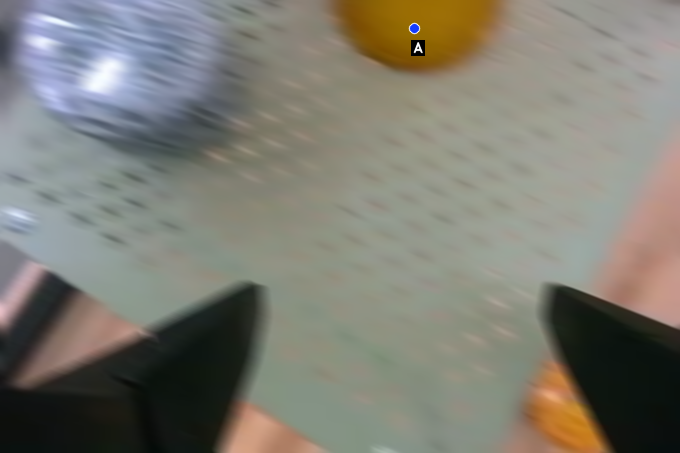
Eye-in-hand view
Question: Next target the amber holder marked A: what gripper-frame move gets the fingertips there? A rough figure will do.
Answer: 1 centimeter right, 7 centimeters up and 7 centimeters forward.

